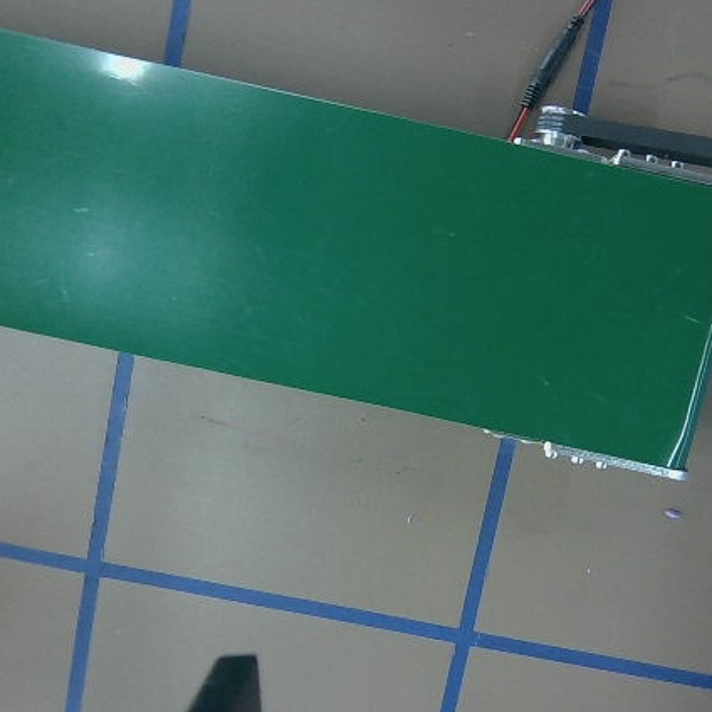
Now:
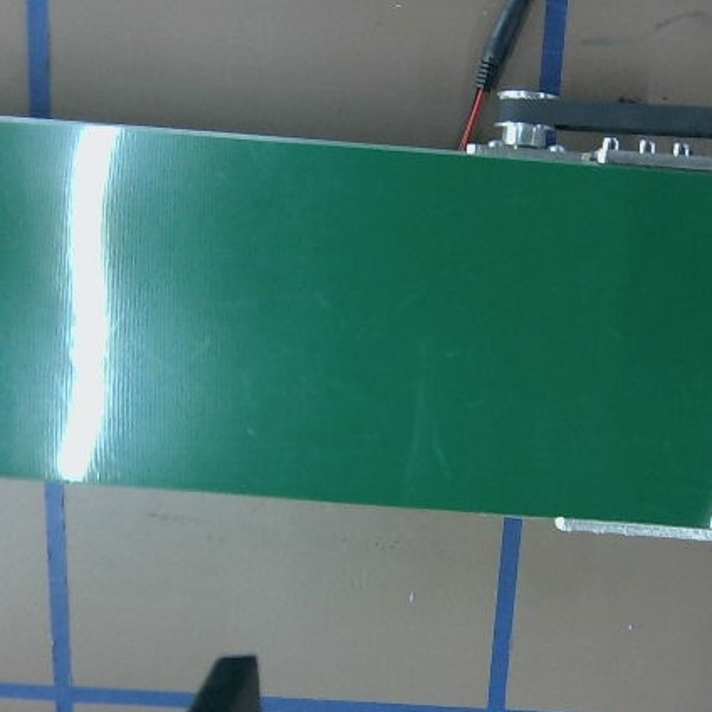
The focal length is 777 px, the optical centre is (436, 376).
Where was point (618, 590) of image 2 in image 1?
[583, 536]
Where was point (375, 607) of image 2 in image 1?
[376, 524]
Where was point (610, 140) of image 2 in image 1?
[624, 150]
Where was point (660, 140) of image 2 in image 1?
[662, 157]
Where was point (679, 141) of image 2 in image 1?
[675, 160]
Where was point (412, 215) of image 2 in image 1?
[466, 183]
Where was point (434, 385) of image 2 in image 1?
[463, 319]
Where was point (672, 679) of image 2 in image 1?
[619, 622]
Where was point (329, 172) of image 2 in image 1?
[408, 141]
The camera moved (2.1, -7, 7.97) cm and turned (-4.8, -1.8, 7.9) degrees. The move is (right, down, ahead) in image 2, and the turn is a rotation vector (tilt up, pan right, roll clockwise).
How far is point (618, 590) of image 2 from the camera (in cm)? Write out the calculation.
Same point in image 1: (583, 536)
Lens distortion: small
With the camera's turn undone = (583, 536) rotated by (4.8, 1.8, -7.9) degrees = (622, 447)
Shift in y = 447 − 590 = -143 px
Pixels from centre = 447 − 376 = 71 px
Depth = (focal length × move down − pixels from centre × move ahead) / shift = (777 × (-7) − 71 × 7.97) / (-143) = (-5439 − 565.87) / (-143) = -6004.87 / (-143) = 42.0 cm
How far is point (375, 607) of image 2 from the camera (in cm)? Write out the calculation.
Same point in image 1: (376, 524)
Lens distortion: small
With the camera's turn undone = (376, 524) rotated by (4.8, 1.8, -7.9) degrees = (417, 463)
Shift in y = 463 − 607 = -144 px
Pixels from centre = 463 − 376 = 87 px
Depth = (focal length × move down − pixels from centre × move ahead) / shift = (777 × (-7) − 87 × 7.97) / (-144) = (-5439 − 693.39) / (-144) = -6132.39 / (-144) = 42.6 cm
